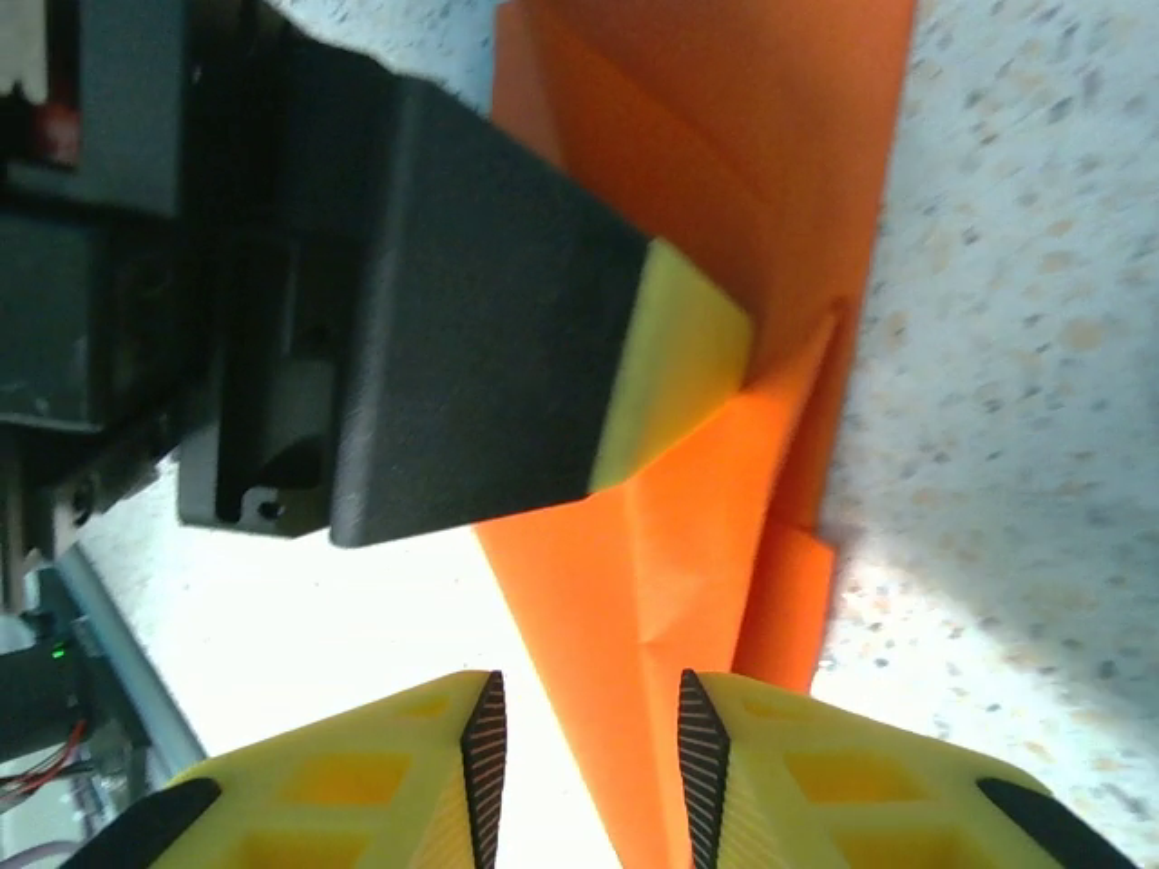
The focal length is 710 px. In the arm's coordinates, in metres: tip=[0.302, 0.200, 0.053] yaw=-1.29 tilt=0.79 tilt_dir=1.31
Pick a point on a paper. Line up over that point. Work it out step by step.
Paper: at (725, 525)
Where the gripper would land: (761, 615)
Gap right in the image ≈ -0.007 m
Gap up in the image ≈ 0.017 m
Image right, in the arm's axes = (cos(yaw), sin(yaw)) = (cos(-1.29), sin(-1.29)) = (0.277, -0.961)
Image up, in the arm's axes = (-sin(yaw), cos(yaw)) = (0.961, 0.277)
Move = gap right × image right + gap up × image up = -0.007 × (0.277, -0.961) + 0.017 × (0.961, 0.277) = (0.014, 0.011) m
New position = tip + move = (0.302, 0.200) + (0.014, 0.011) = (0.316, 0.211) m
Length of the move = √(0.014² + 0.011²) = 0.018 m
Lined up before moving (within 0.02 m)? 0.018 < 0.02, so yes
